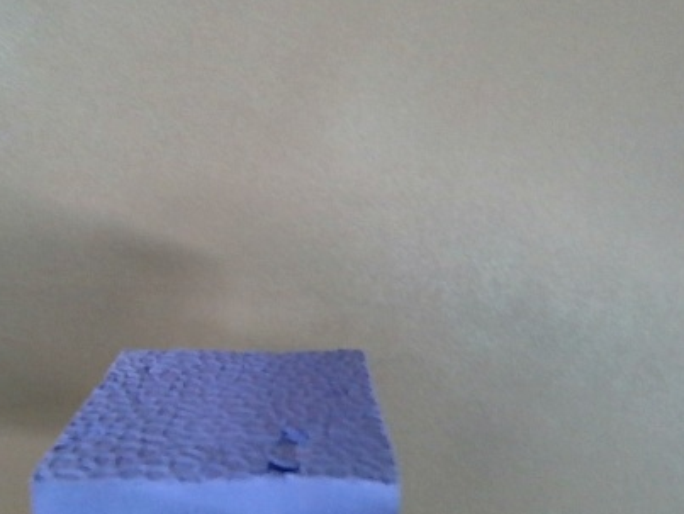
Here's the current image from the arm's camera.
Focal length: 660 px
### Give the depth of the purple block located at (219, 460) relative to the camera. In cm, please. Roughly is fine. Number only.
11

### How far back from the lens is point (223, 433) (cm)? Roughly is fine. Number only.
12

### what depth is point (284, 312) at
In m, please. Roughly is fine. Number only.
0.23

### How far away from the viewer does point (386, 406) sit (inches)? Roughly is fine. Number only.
10

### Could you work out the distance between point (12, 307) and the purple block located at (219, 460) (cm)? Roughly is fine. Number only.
14

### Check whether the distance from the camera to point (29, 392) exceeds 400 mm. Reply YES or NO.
NO

